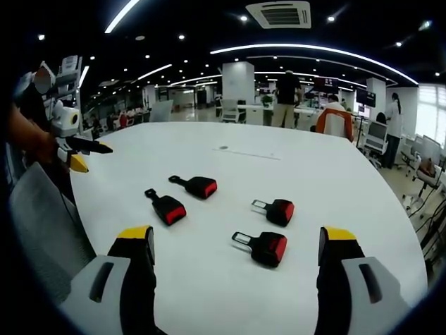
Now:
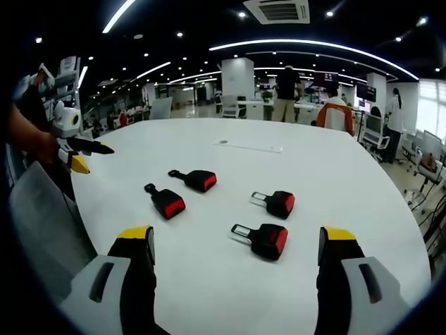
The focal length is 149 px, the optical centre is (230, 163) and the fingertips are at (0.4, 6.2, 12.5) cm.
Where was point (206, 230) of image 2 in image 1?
[206, 237]
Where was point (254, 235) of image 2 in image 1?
[254, 243]
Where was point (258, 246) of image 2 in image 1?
[257, 254]
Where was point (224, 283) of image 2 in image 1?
[224, 288]
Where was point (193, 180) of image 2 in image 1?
[194, 186]
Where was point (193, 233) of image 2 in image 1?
[194, 240]
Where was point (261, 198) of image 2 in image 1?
[261, 206]
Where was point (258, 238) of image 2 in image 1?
[258, 246]
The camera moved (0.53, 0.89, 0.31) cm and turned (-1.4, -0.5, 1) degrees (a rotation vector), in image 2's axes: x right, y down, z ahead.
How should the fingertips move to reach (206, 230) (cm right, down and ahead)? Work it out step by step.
Match in image 1: (206, 237)
Lens distortion: small
Without the rotation = (206, 237) rotated by (1.4, 0.5, -1) degrees = (209, 233)
Disparity in x = 209 - 206 = 3 px, too small to triangulate
Depth ≈ 24.3 cm
Right of the camera ≈ -4.2 cm
Down from the camera ≈ 11.7 cm
From the fingertips = (right, down, depth) - fingertips = (-4.2, 11.7, 24.3) - (0.4, 6.2, 12.5) = (-4.6, 5.5, 11.8) cm
Between the fingers? no
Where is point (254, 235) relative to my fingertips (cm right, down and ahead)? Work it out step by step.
Match in image 1: (254, 243)
Lens distortion: too large to triangulate
Depth ≈ 20.5 cm
Right of the camera ≈ 3.7 cm
Down from the camera ≈ 10.9 cm
From the fingertips = (right, down, depth) - fingertips = (3.7, 10.9, 20.5) - (0.4, 6.2, 12.5) = (3.3, 4.7, 8.0) cm
Between the fingers? no
